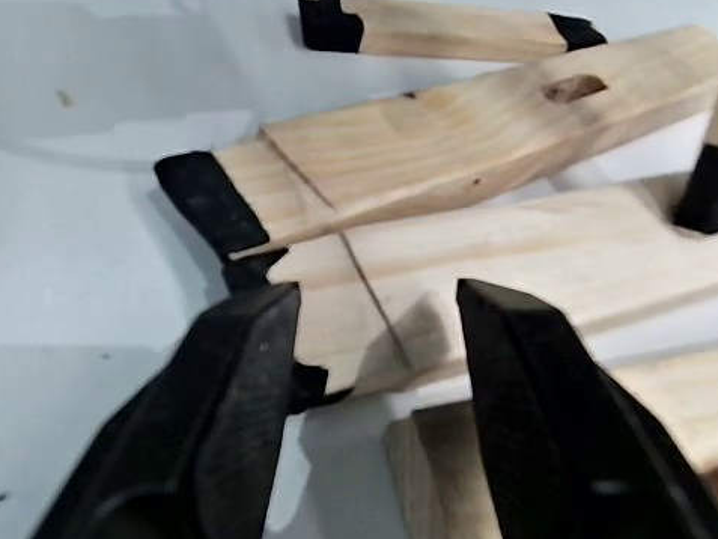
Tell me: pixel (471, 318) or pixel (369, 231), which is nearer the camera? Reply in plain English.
Pixel (471, 318), I think.

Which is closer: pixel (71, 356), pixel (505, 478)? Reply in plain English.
Pixel (505, 478) is the nearer one.

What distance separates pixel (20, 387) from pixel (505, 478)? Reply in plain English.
I get 10.4 cm.

